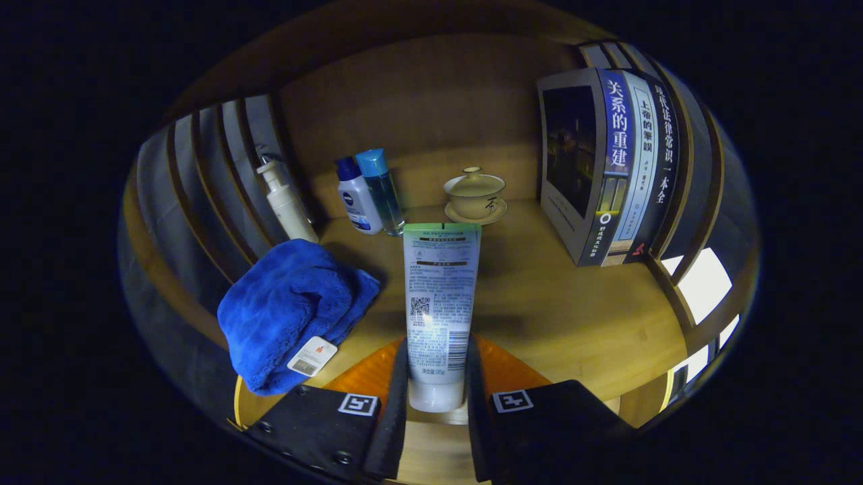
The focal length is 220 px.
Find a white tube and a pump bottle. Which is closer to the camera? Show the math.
White tube: pixel (439, 304), depth ≈ 11.2 cm
Pump bottle: pixel (284, 201), depth ≈ 27.8 cm
Compare the depths: 11.2 < 27.8
Closer: white tube
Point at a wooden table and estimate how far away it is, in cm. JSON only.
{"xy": [573, 310], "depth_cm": 17.8}
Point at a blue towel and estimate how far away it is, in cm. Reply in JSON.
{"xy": [286, 314], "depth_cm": 13.9}
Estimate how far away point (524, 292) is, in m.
0.210
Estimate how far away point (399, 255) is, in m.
0.291
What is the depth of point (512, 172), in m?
0.332
